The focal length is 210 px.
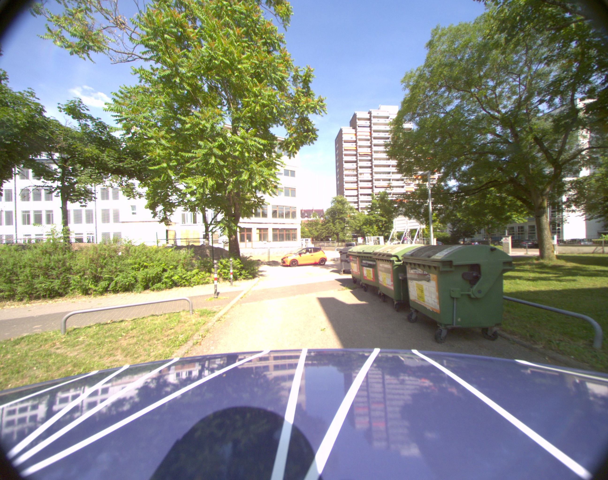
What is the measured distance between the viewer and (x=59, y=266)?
665cm

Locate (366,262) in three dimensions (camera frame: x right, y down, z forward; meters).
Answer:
(1.81, 0.60, 6.35)

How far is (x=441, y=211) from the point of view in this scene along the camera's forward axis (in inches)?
589

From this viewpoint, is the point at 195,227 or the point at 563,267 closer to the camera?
the point at 563,267

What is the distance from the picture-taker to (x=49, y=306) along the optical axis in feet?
20.6

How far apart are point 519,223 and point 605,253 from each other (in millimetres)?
32930

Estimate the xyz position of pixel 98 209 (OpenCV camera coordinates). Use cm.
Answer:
(-3716, -584, 3843)

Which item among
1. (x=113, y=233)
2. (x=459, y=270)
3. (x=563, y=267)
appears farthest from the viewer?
(x=113, y=233)

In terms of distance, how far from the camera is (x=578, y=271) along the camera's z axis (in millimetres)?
8928

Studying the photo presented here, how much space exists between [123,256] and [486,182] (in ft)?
65.7

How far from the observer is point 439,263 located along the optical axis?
10.7 ft

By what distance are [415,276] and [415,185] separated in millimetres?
13878

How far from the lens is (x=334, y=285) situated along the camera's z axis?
8.74 meters

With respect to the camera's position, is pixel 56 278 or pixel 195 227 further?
pixel 195 227

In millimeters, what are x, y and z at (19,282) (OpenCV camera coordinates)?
(-8132, 1144, 6079)

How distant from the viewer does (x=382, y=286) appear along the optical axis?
5.14m

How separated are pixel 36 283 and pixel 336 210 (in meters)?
47.2

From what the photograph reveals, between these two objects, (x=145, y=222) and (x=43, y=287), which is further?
(x=145, y=222)

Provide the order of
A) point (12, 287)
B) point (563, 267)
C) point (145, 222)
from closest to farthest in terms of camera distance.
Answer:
1. point (12, 287)
2. point (563, 267)
3. point (145, 222)

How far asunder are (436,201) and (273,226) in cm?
2874

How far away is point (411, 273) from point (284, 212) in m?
36.9

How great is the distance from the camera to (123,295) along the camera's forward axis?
738 centimetres

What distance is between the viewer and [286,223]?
39719 mm
